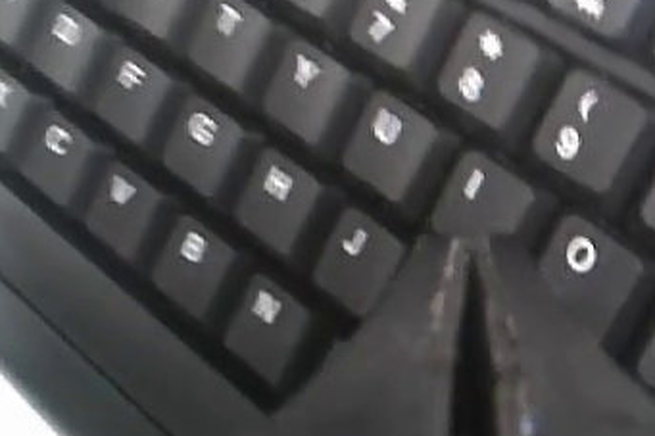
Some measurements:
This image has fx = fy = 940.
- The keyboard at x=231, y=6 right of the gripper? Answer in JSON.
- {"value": false}
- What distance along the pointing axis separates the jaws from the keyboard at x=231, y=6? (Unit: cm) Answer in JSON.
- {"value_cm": 6.5}
